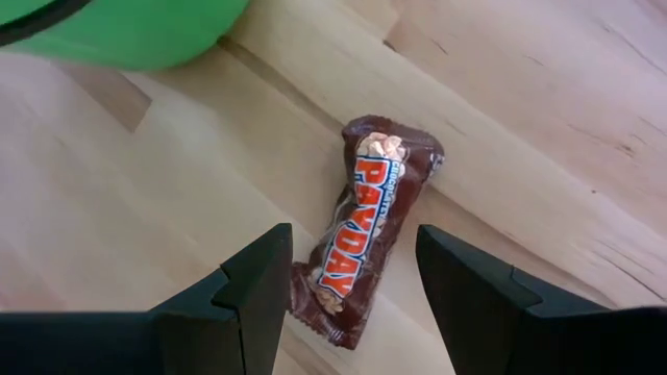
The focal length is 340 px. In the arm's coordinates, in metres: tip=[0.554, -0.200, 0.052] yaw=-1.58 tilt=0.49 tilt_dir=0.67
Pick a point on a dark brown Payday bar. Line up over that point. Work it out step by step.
Dark brown Payday bar: pixel (359, 225)
Going straight down, the gripper lands at: (377, 234)
Gap right in the image ≈ -0.007 m
Gap up in the image ≈ 0.004 m
Image right, in the arm's axes = (cos(yaw), sin(yaw)) = (cos(-1.58), sin(-1.58)) = (-0.009, -1.000)
Image up, in the arm's axes = (-sin(yaw), cos(yaw)) = (1.000, -0.009)
Move = gap right · image right + gap up · image up = -0.007 · (-0.009, -1.000) + 0.004 · (1.000, -0.009) = (0.004, 0.007) m
New position = tip + move = (0.554, -0.200) + (0.004, 0.007) = (0.558, -0.193) m
Distance to move = √(0.004² + 0.007²) = 0.008 m
Lined up to begin with (within 0.02 m)? 0.008 < 0.02, so yes
